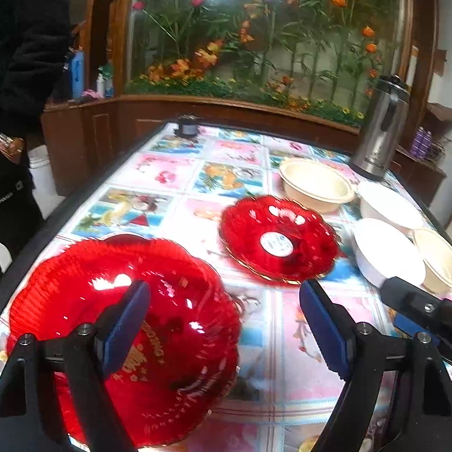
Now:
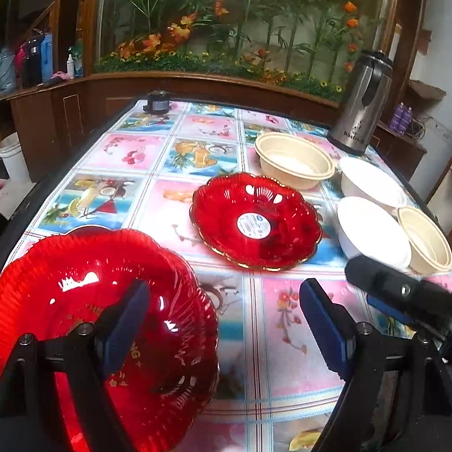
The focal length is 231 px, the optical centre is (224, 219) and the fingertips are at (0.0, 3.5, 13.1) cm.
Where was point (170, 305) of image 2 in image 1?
[197, 309]
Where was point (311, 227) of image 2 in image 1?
[330, 246]
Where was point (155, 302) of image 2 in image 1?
[182, 305]
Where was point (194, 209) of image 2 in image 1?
[223, 226]
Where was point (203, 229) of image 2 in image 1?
[230, 245]
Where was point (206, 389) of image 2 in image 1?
[222, 388]
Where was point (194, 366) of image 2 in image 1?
[215, 366]
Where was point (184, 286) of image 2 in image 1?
[211, 293]
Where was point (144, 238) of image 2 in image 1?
[177, 247]
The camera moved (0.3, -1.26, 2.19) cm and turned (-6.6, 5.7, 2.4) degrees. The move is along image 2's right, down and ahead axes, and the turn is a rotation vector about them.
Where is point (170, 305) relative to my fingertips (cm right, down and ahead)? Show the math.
In image 1: (197, 309)
Lens distortion: small
Corrected for the turn = (197, 309) rotated by (6.6, -5.7, -2.4) degrees = (178, 282)
Shift in y = 282 - 305 = -23 px
Pixels from centre = 282 - 219 = 63 px
Depth = (focal length * move down - pixels from centre * move ahead) / shift = (231 * (-1.26) - 63 * 2.19) / (-23) = (-291.06 - 137.97) / (-23) = -429.03 / (-23) = 18.7 cm
Right of the camera ~ -4.7 cm
Down from the camera ~ 7.5 cm
From the fingertips = (right, down, depth) - fingertips = (-4.7, 7.5, 18.7) - (0.0, 3.5, 13.1) = (-4.7, 4.0, 5.6) cm
Is that point where the fingertips would close? no
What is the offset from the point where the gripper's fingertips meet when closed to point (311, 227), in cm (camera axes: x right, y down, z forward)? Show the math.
In image 1: (330, 246)
Lens distortion: too large to triangulate
Estimated depth ~ 27.7 cm
Right of the camera ~ 11.1 cm
Down from the camera ~ 1.0 cm
From the fingertips = (right, down, depth) - fingertips = (11.1, 1.0, 27.7) - (0.0, 3.5, 13.1) = (11.1, -2.5, 14.6) cm
Is that point where the fingertips would close? no
